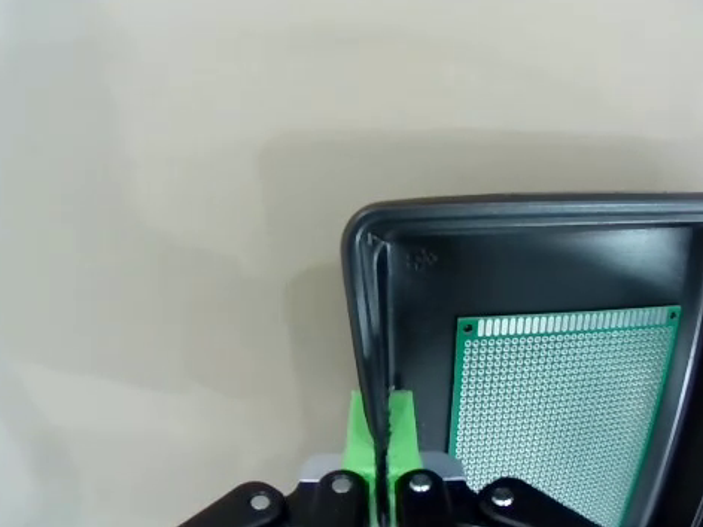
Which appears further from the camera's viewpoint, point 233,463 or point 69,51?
point 233,463

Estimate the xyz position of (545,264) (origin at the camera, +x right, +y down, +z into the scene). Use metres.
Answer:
(0.054, 0.000, 0.144)

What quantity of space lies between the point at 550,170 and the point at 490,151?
0.019 m

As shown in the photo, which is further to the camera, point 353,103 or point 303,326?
point 303,326

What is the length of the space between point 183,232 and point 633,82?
14.0cm

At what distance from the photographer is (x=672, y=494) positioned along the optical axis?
0.165 metres

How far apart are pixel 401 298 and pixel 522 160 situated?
2.05 inches

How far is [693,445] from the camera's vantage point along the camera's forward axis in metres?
0.161

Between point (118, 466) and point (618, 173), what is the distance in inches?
7.84

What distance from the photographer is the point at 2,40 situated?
131mm

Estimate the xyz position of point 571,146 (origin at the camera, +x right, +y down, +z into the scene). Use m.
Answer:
(0.063, -0.034, 0.143)

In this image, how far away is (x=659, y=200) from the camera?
112 millimetres

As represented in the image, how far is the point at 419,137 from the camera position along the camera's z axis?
143 millimetres

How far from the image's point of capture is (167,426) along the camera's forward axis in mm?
171

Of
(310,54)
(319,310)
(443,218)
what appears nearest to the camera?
(443,218)

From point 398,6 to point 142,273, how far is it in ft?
0.349

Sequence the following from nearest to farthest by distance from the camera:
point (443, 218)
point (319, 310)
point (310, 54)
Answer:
point (443, 218) < point (310, 54) < point (319, 310)

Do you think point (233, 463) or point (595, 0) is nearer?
point (595, 0)

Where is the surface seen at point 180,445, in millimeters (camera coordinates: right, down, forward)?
(-60, 63, 174)

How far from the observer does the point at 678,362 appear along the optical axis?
16.0 cm

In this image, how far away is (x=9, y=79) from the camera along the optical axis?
0.135 metres

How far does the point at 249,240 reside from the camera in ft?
0.497

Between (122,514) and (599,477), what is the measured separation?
18.4 centimetres
